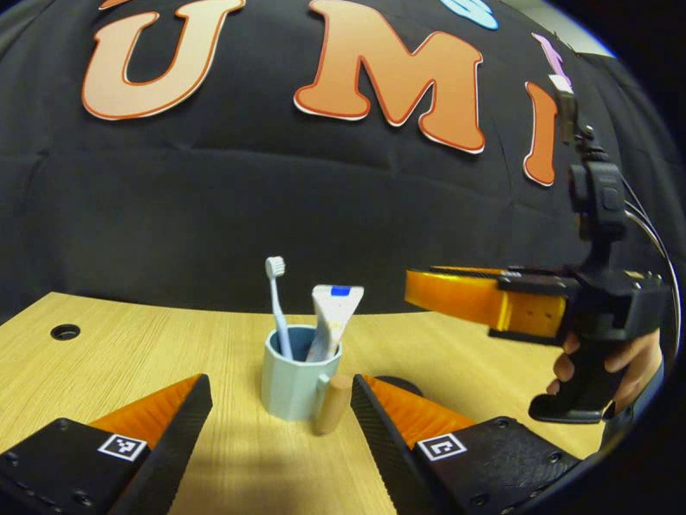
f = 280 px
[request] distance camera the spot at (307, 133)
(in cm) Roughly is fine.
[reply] 40
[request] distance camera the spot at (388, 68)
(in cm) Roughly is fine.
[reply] 38
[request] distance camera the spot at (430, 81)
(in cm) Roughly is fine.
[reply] 41
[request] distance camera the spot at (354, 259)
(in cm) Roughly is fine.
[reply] 53
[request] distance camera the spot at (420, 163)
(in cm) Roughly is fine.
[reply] 48
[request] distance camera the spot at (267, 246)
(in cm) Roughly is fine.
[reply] 47
